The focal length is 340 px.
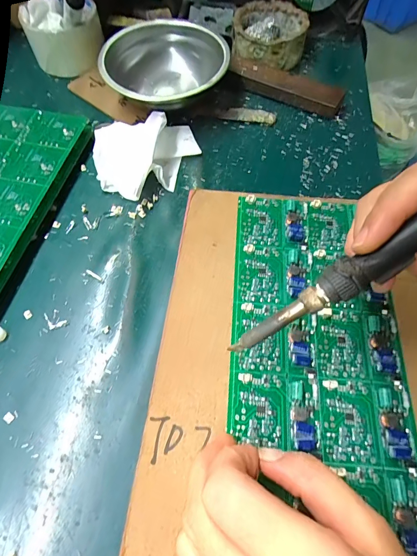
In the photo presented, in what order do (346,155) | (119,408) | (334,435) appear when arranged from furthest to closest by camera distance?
(346,155)
(119,408)
(334,435)

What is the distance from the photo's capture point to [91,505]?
197mm

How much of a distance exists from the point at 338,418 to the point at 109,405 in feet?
0.469

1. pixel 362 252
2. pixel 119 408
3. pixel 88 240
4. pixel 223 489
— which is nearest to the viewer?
pixel 223 489

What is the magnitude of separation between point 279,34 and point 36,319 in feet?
1.444

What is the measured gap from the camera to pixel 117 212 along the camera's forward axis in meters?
0.298

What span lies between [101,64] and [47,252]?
20.2 centimetres

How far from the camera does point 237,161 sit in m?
0.328

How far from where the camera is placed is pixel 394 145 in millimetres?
632

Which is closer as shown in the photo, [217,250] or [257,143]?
[217,250]

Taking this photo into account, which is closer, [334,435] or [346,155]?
[334,435]

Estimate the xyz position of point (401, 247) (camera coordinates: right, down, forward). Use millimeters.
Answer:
(87, -14, 153)

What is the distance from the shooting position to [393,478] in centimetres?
17.8

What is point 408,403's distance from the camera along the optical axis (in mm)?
192

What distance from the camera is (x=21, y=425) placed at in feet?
0.710

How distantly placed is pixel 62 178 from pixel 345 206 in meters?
0.248

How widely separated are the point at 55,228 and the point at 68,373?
0.415 ft

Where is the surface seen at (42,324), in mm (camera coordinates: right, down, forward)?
(-122, 34, 247)

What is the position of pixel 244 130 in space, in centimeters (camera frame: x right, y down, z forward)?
(3.8, -15.4, 35.1)

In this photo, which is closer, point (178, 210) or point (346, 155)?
point (178, 210)

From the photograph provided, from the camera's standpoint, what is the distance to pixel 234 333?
0.216 m

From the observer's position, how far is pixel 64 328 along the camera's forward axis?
9.66 inches

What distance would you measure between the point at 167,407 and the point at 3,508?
110 mm
